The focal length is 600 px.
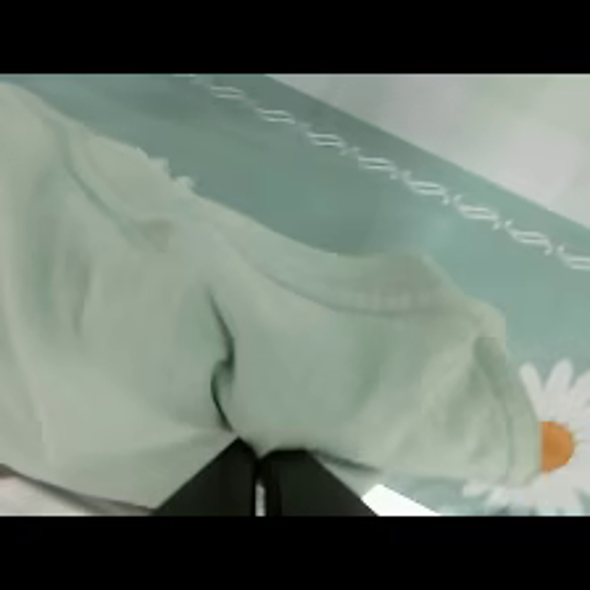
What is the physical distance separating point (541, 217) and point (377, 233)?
4.01 inches

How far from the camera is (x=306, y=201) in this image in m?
0.410

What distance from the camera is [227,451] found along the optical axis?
17.1 cm

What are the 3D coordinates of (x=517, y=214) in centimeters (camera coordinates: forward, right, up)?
(38.7, 16.7, 7.3)

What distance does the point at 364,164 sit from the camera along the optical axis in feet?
1.300

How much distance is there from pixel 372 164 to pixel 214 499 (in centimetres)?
30.9

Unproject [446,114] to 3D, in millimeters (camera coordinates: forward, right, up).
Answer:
(379, 119, 134)

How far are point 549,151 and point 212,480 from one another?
1.082ft

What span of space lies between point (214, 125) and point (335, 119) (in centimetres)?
8.1

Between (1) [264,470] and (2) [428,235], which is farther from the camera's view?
(2) [428,235]

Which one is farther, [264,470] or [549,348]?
[549,348]

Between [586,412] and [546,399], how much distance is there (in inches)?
1.09

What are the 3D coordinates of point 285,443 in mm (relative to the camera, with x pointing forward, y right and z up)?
(177, 9, -34)

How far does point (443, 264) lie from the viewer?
1.331ft

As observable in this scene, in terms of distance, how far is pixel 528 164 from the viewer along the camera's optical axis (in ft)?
1.240

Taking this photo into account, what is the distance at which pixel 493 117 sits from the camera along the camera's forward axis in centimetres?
37.4

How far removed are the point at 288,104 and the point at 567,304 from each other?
225 mm

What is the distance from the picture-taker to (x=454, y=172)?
1.270 feet

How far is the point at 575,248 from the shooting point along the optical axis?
0.387m

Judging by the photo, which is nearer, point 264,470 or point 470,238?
point 264,470

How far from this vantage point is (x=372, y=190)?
15.75 inches
